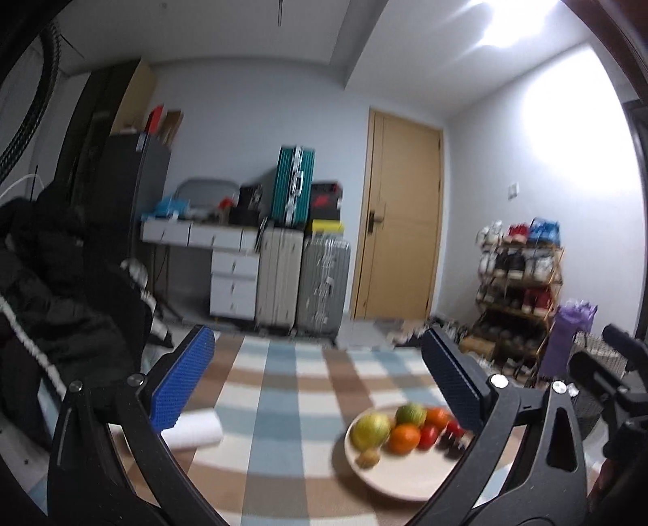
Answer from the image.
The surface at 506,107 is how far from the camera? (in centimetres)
148.5 centimetres

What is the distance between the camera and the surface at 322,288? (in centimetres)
181.4 centimetres

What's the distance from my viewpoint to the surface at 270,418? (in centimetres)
31.5 centimetres

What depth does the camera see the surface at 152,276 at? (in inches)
76.1 inches

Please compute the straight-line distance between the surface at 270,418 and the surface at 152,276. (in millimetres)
2180 millimetres

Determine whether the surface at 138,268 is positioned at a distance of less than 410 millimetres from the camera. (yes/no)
no

